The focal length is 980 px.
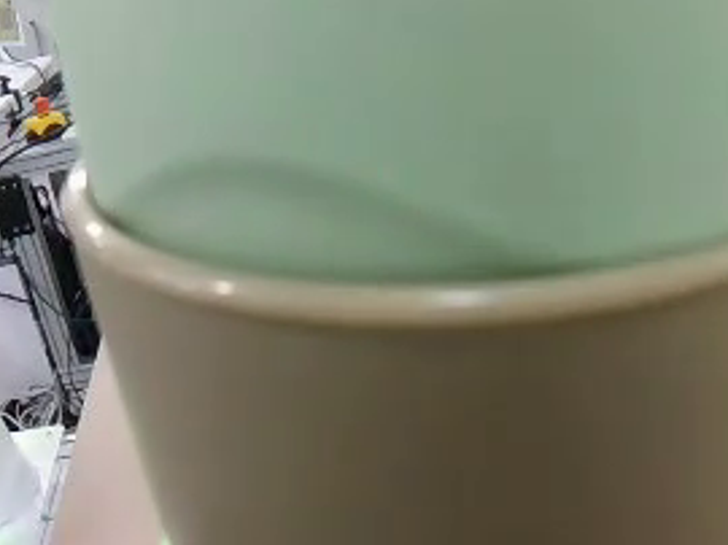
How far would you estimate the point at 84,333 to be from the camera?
2587mm

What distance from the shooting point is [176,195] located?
0.070m

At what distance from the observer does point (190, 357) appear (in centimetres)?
7.3

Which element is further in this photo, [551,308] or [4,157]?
[4,157]

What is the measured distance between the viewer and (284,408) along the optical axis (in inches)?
2.75

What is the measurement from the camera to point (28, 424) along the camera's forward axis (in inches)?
95.95

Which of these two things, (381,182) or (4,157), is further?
(4,157)

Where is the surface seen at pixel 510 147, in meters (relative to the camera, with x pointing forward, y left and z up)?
(0.060, -0.009, 0.008)

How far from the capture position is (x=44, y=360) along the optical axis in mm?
2529

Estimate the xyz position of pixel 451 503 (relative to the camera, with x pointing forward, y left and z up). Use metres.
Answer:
(0.070, -0.006, -0.017)

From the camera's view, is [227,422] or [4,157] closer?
[227,422]

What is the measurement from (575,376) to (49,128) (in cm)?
243.4

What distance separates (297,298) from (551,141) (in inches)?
0.78

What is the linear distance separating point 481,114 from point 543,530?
3.2cm

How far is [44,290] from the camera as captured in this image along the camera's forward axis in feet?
7.923

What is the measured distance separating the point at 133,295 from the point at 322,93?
2.4 centimetres

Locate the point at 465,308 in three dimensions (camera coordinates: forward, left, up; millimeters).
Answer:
(63, -7, -2)

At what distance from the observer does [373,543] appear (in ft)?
0.242

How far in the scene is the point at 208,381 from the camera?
0.073 metres

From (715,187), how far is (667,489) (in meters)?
0.024
